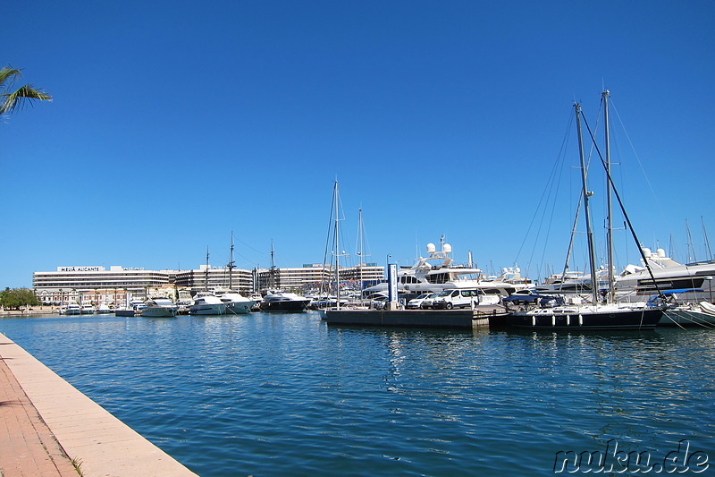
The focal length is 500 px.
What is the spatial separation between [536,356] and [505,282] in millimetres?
44100

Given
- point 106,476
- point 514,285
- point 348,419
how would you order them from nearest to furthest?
1. point 106,476
2. point 348,419
3. point 514,285

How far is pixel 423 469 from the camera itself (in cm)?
924

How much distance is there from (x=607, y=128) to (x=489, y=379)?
3316 centimetres

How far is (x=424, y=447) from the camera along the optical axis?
34.7 ft

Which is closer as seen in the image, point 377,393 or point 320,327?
point 377,393

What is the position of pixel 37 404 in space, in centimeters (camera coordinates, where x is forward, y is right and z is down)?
(1081, -694, 360)

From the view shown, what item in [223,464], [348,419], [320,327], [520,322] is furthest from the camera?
[320,327]

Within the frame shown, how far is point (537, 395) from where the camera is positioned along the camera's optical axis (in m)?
15.3

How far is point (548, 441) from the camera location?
10.8m

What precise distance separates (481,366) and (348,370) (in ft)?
18.7

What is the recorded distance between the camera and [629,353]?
949 inches

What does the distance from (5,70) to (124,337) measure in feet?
116

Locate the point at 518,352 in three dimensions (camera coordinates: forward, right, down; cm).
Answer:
(2603, 841, 592)

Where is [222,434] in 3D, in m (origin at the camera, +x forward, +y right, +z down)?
(11.73, -3.18, 4.60)

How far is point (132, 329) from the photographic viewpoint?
58.7 meters

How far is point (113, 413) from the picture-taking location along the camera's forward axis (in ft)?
46.0

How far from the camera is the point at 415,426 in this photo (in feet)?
39.9

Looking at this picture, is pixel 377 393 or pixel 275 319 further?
pixel 275 319

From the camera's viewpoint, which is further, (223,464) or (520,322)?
(520,322)

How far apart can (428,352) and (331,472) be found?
61.0 feet

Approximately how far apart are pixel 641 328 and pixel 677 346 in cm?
795

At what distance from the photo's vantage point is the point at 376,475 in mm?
8992
